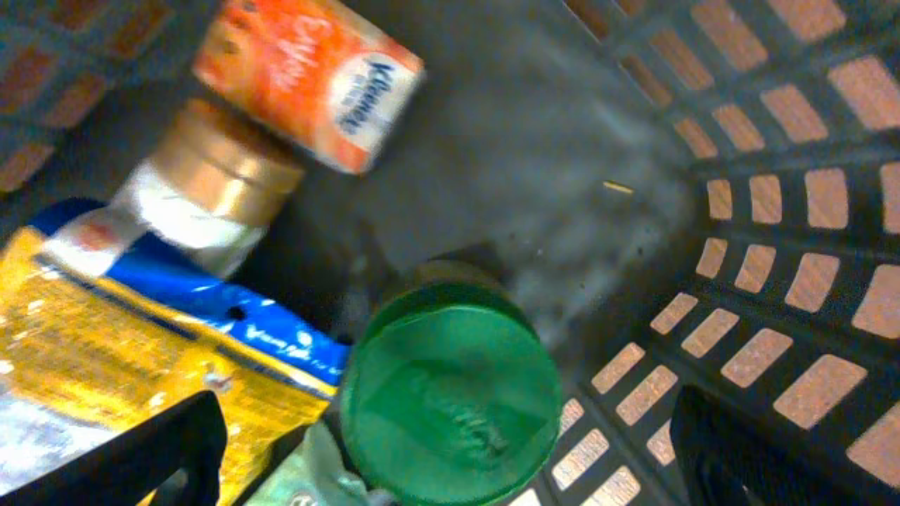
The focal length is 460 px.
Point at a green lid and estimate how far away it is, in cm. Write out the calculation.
Location: (452, 399)
Opposite edges: (352, 363), (552, 447)
Size in pixels = √((552 − 352)² + (447 − 363)²) = 217 px
True size ≈ 6.5 cm
Distance from the camera = focal length × true size ÷ size in pixels = 460 × 6.5 ÷ 217 = 13.8 cm
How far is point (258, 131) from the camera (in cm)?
18.2
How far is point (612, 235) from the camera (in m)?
0.215
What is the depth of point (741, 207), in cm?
18.1
